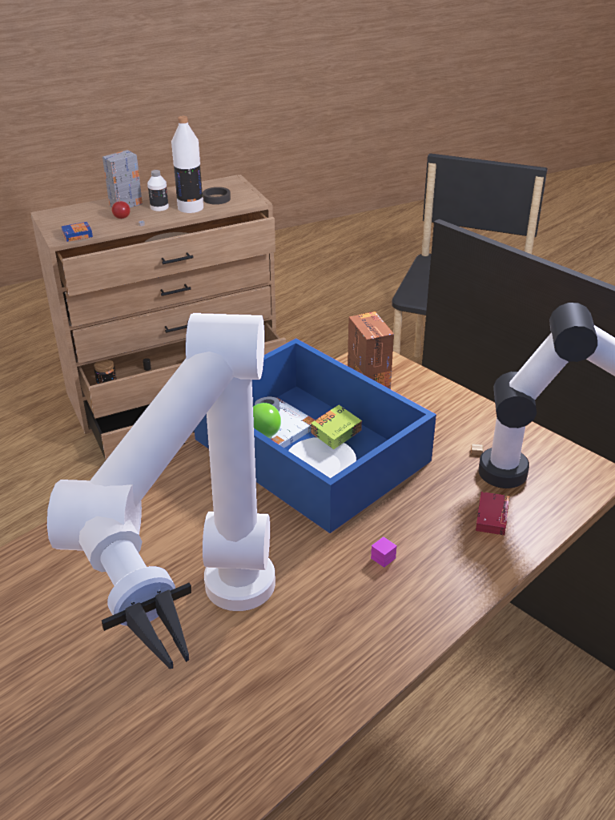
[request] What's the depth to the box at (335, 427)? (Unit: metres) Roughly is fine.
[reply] 1.9m.
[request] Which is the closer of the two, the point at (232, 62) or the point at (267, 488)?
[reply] The point at (267, 488).
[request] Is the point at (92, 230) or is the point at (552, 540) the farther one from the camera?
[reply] The point at (92, 230).
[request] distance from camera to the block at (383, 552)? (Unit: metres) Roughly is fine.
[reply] 1.6m.
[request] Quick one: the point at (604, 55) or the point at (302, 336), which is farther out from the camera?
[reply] The point at (604, 55).
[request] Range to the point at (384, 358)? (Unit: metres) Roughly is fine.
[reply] 2.0m.
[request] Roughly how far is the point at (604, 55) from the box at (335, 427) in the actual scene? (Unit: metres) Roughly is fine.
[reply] 4.0m.
